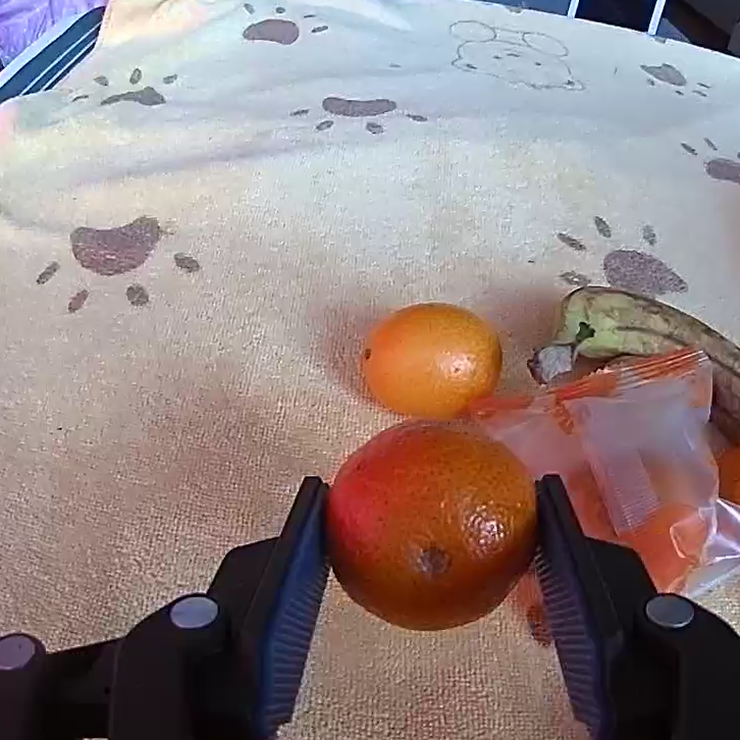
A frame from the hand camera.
<question>If the arm reached for the image centre instead of the banana, which way would it be off from the banana, right or left?</question>
<answer>Left.</answer>
<question>If only the right half of the picture were blacked out, would the banana be mostly blacked out too?</question>
<answer>Yes.</answer>
<question>Pulled directly away from the camera, would the banana lead the way ahead of the orange fruit seen at 428,513?</question>
<answer>Yes.</answer>
<question>Suppose you skip the banana except when it is nearer the camera than the orange fruit seen at 428,513. Do you skip the banana?</question>
<answer>Yes.</answer>
